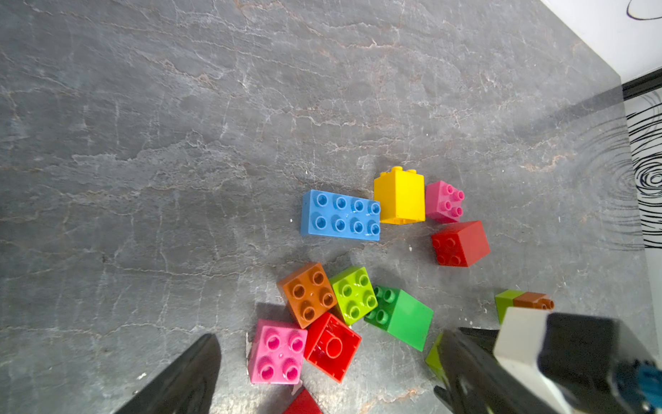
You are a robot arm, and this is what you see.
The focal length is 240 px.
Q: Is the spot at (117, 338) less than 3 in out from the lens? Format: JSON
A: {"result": false}
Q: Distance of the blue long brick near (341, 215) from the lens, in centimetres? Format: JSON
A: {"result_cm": 18.7}
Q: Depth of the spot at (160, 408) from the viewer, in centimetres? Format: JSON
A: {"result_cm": 6.3}
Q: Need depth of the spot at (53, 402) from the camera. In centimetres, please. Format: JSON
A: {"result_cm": 12.1}
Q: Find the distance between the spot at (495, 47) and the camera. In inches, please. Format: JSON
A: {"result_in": 14.2}
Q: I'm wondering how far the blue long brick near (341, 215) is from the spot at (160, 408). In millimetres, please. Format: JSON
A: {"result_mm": 143}
